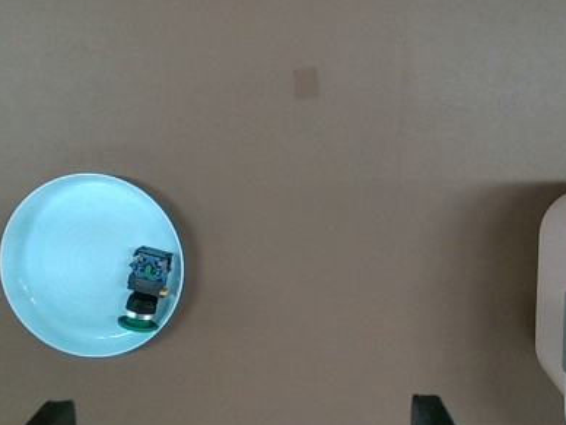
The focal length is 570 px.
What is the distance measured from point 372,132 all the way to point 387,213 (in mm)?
81

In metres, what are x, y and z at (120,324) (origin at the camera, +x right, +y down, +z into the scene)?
(-0.157, 0.108, 0.550)

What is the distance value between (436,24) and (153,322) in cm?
39.9

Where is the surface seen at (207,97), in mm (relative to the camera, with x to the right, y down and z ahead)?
(-73, -113, 549)

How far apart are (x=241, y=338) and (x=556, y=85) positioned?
1.298ft

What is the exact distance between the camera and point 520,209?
551 millimetres

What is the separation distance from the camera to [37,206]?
56.4 centimetres

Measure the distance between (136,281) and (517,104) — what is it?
403mm

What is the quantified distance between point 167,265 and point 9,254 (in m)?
0.162

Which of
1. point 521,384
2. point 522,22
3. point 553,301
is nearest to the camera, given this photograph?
point 553,301

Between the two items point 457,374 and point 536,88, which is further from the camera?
point 457,374

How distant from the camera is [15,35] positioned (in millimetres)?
548

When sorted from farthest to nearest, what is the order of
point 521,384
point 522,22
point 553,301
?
point 521,384, point 522,22, point 553,301

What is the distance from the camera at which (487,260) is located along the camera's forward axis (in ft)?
1.834

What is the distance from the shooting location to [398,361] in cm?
57.6

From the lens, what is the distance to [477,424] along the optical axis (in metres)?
0.581

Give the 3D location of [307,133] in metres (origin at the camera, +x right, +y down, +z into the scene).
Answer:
(0.023, -0.077, 0.550)

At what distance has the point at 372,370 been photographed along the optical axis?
0.578 m

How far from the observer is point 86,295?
0.577 meters

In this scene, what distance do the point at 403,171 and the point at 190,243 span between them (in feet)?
0.730

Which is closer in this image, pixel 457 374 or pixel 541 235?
pixel 541 235

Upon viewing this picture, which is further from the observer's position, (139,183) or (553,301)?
(139,183)

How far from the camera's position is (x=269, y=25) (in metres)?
0.538
